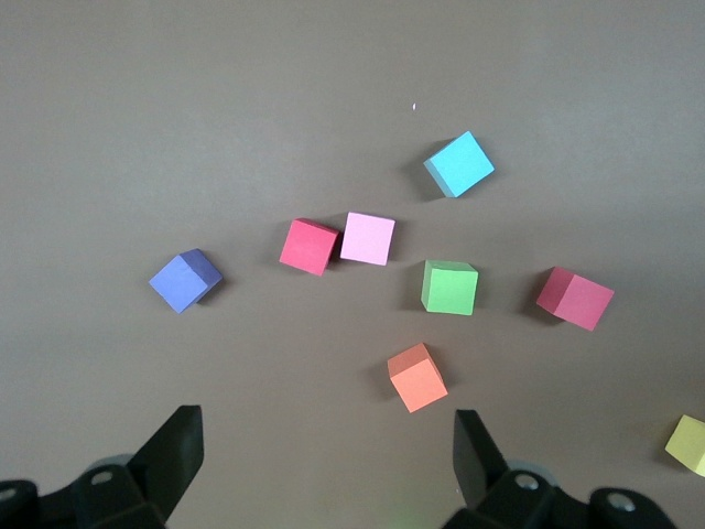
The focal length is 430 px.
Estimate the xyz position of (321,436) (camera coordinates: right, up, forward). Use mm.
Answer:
(-55, -264, 670)

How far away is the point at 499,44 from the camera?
0.565 m

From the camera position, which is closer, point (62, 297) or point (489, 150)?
point (489, 150)

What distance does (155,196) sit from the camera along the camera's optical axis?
2.013 feet

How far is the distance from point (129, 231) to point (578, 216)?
2.128 feet

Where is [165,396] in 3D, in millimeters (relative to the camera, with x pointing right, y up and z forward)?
(-299, -199, 666)

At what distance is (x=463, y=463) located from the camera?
137 millimetres

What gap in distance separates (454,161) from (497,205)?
11.3cm

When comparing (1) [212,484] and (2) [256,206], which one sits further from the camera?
(1) [212,484]

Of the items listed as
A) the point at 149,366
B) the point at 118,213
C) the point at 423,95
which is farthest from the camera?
the point at 149,366

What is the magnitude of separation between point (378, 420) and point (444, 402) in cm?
10.6

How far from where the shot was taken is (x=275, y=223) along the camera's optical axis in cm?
61.5

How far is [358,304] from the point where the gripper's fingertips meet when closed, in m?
0.468

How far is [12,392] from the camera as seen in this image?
673mm

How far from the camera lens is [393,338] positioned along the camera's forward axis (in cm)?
63.9

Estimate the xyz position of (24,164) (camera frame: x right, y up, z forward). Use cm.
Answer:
(-47.8, 15.1, 61.1)

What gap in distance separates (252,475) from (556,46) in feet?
2.540

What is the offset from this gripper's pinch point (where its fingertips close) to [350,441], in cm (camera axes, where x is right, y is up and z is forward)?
(0.2, -20.8, 50.5)

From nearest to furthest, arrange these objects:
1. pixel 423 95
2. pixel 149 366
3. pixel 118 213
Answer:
pixel 423 95 < pixel 118 213 < pixel 149 366

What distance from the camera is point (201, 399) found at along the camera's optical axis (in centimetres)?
66.6

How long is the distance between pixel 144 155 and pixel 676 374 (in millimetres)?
846

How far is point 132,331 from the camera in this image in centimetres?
64.9

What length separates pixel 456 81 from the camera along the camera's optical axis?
0.575 metres

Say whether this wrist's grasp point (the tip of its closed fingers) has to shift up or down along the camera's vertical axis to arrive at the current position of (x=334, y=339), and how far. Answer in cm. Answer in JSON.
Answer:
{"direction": "down", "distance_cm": 4.4}

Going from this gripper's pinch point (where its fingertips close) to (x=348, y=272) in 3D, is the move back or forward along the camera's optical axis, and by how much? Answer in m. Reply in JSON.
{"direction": "forward", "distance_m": 0.460}

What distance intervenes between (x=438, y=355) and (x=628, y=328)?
28.2cm
